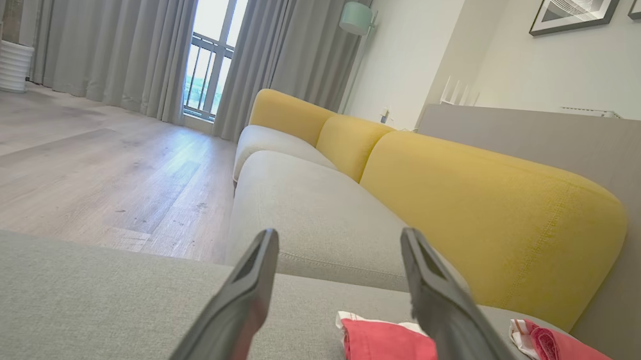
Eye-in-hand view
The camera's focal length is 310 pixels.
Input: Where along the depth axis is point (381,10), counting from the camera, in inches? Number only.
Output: 128.8
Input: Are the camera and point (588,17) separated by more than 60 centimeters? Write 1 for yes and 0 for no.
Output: 1
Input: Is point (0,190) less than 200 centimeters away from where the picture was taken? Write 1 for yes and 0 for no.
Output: 1
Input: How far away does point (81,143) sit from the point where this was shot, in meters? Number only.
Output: 1.876
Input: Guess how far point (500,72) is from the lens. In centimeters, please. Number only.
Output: 178.5
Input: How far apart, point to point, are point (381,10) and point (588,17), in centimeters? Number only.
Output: 224.4
